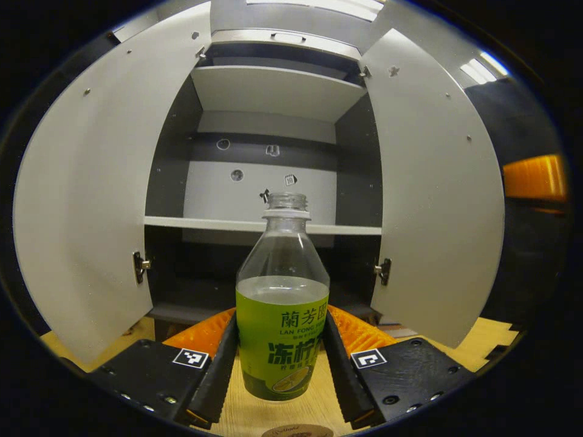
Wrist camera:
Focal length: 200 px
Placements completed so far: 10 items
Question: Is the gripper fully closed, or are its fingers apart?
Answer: Apart, around a bottle

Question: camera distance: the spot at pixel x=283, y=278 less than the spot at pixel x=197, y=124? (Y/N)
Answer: Y

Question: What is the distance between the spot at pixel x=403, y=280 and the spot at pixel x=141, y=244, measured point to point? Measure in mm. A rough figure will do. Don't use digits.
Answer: four hundred seventy millimetres

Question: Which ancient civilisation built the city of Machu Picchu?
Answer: The Inca civilisation

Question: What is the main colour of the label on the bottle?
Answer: The label is mainly green.

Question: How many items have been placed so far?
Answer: So far, 10 items have been placed.

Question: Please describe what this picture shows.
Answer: A fisheye view shows a gripper's two fingers around a clear, uncapped bottle with a printed label, in front of a cabinet whose doors stand open.

